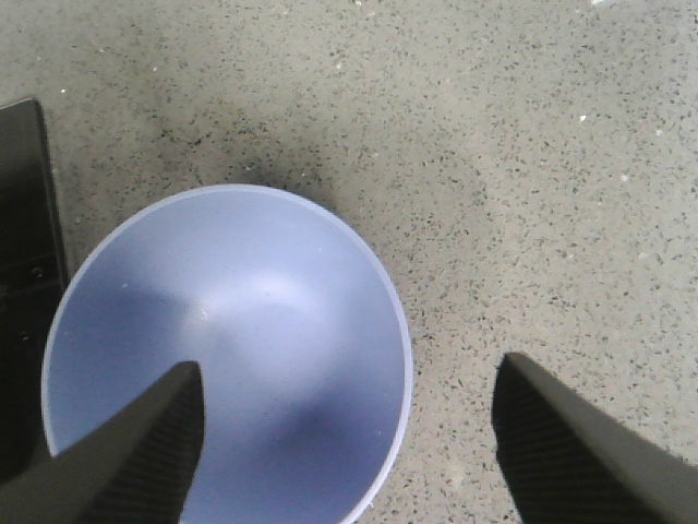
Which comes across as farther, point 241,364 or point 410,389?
point 241,364

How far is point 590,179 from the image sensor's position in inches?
10.92

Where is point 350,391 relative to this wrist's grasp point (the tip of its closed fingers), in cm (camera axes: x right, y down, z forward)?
(-0.2, 3.4, 13.4)

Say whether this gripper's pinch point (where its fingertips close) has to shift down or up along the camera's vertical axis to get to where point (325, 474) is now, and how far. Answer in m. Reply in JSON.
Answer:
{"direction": "down", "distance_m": 0.063}

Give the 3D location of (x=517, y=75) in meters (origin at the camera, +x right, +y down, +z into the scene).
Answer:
(0.090, -0.096, 0.295)

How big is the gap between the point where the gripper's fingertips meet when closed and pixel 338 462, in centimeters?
12.4

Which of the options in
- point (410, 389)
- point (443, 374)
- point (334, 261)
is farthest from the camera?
point (443, 374)

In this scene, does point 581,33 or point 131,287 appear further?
point 581,33

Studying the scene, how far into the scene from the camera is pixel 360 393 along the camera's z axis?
0.799 ft

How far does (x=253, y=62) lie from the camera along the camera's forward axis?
12.61 inches

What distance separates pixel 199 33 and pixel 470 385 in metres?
0.260

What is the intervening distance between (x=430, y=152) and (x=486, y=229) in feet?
0.173

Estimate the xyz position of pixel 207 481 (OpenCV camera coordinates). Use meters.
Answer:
(-0.066, 0.104, 0.242)

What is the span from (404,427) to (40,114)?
0.292 m

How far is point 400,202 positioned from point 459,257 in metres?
0.043

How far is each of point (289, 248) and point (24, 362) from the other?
16.6cm

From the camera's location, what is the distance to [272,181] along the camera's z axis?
0.992 feet

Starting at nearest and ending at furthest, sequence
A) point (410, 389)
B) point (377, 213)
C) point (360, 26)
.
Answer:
1. point (410, 389)
2. point (377, 213)
3. point (360, 26)

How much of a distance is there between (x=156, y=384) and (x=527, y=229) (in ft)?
0.718

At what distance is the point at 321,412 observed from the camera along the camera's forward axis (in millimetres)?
260

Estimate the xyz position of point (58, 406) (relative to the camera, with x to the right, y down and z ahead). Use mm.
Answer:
(-122, 64, 222)

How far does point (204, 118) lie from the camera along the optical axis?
0.316 metres

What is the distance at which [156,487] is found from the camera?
0.090 meters

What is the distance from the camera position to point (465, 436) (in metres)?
0.258

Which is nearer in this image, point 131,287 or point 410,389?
point 410,389

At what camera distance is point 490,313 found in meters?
0.269

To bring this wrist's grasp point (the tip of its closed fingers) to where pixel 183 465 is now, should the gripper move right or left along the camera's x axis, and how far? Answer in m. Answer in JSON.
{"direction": "left", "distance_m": 0.033}
